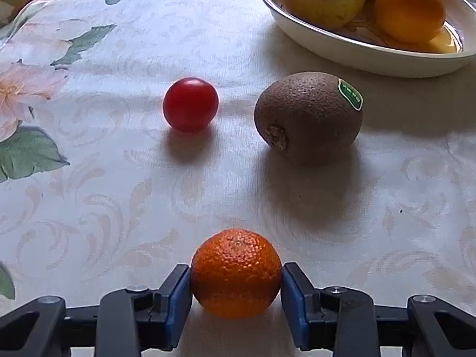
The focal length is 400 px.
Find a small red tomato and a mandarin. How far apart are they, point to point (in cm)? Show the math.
Small red tomato: pixel (190, 104), depth ≈ 21.6 cm
Mandarin: pixel (236, 272), depth ≈ 13.2 cm
Difference across the image ≈ 7.7 cm
Depth difference = 21.6 − 13.2 = 8.4 cm
Distance = √(difference across the image² + depth difference²) = √(7.7² + 8.4²) = 11.4 cm
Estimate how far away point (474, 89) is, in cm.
26.0
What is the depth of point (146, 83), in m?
0.261
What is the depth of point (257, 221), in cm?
18.9
